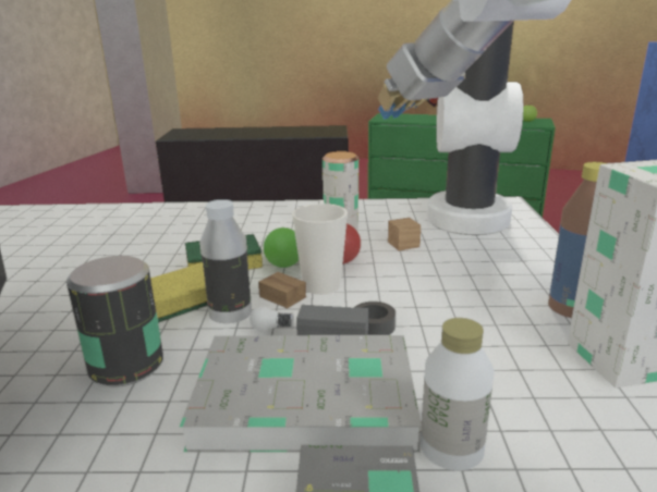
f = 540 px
- camera range to the book located at x=302, y=394: 0.47 m.
- point-to-point distance the cup located at x=320, y=245–the box located at x=627, y=272: 0.32 m.
- closer one (the spot at x=511, y=174, the can located at x=116, y=319): The can located at x=116, y=319.
- viewer distance to the box located at x=627, y=272: 0.48 m.
- the cup located at x=320, y=245 range from camera: 0.65 m.
